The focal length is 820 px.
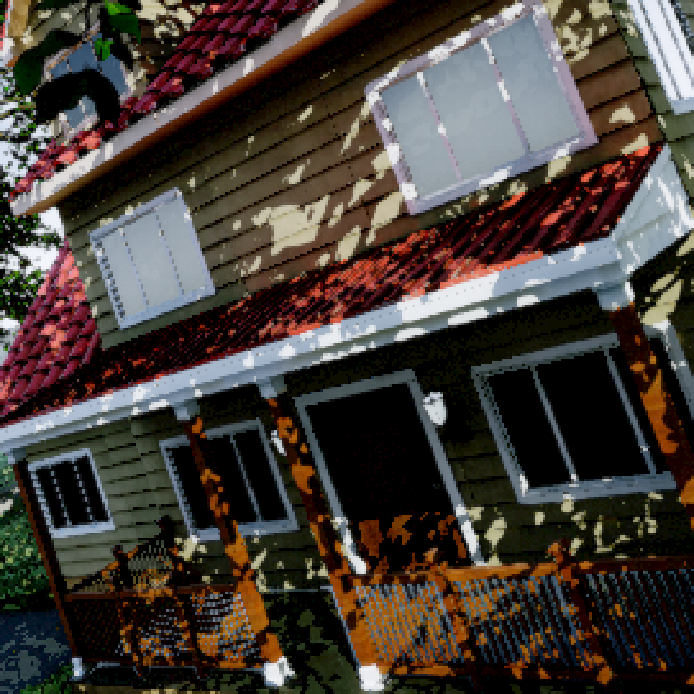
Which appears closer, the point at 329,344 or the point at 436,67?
the point at 329,344

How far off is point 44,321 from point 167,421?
19.2 ft

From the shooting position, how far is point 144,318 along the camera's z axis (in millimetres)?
10925

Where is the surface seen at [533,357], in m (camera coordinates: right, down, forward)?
(1.74, 0.03, 7.87)

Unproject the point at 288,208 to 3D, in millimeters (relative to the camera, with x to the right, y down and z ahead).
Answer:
(-664, -1590, 9021)

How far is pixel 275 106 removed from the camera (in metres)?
8.72

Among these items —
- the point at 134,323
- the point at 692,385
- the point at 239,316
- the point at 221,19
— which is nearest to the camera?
the point at 692,385

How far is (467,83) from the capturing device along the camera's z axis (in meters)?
7.45

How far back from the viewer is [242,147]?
915 centimetres

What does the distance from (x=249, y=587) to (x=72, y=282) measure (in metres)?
9.37

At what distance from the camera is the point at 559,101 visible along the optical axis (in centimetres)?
703

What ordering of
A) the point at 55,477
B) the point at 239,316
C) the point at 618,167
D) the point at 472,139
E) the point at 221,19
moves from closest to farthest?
the point at 618,167, the point at 472,139, the point at 239,316, the point at 221,19, the point at 55,477

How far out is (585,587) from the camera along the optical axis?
20.4 feet

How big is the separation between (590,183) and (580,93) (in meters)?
0.98

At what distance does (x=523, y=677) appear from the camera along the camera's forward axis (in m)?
6.74

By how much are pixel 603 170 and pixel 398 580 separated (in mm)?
3760

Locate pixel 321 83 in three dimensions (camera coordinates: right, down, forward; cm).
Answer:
(-27, -281, 829)

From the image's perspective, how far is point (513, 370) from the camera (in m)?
8.07

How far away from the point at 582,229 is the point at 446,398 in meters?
3.44

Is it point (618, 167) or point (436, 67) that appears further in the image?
point (436, 67)

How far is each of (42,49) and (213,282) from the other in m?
8.40

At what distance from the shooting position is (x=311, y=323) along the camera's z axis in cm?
668

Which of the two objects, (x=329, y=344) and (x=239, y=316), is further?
(x=239, y=316)
